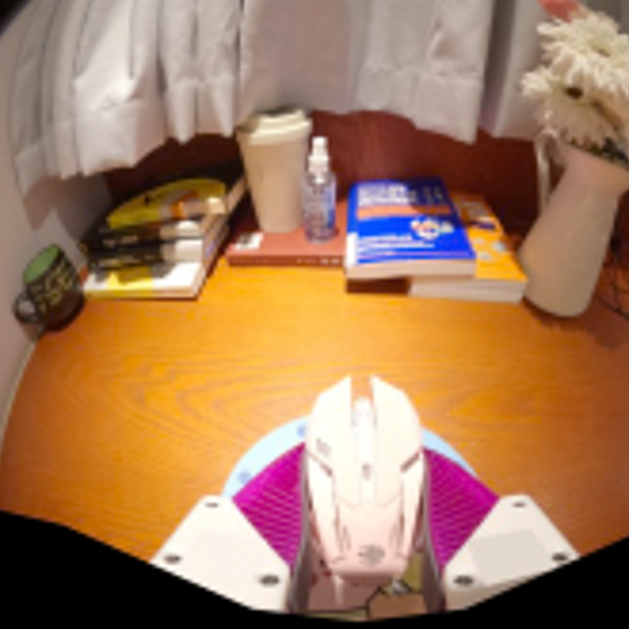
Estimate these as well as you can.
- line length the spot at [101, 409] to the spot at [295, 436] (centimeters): 22
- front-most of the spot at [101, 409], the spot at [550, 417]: spot at [550, 417]
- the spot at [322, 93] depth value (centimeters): 34
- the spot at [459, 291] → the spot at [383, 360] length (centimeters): 13
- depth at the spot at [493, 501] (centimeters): 8
